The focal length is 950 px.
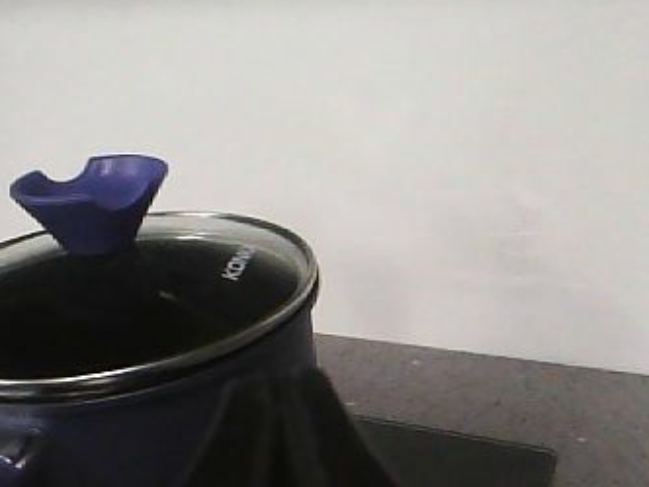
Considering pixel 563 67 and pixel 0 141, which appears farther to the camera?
pixel 0 141

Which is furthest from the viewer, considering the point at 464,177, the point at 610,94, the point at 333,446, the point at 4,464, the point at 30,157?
the point at 30,157

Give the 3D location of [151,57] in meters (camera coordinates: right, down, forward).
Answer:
(-0.116, -0.124, 0.631)

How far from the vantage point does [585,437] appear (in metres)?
0.53

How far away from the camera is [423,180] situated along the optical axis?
58.5 cm

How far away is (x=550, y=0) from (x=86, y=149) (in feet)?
1.13

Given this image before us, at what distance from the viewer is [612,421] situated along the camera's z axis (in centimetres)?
53.5

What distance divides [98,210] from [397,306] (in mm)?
312

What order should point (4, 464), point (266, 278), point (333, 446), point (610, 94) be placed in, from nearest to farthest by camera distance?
1. point (333, 446)
2. point (4, 464)
3. point (266, 278)
4. point (610, 94)

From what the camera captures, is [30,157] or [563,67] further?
[30,157]

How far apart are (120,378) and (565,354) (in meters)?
0.36

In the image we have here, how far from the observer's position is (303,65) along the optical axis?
0.59 meters

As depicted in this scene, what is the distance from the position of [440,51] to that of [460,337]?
18.5 centimetres

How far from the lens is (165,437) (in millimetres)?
320

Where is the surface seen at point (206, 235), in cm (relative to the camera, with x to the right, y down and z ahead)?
(-5.2, -0.3, 41.8)

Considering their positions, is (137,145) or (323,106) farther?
(137,145)

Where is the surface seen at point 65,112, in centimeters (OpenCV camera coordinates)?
(-18.7, -9.4, 67.8)

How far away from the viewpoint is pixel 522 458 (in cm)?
50.3

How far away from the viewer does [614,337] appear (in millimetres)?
576

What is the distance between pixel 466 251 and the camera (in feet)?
1.94

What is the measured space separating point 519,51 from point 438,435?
0.702 ft

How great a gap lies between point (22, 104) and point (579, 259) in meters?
0.41

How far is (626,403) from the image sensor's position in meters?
0.55
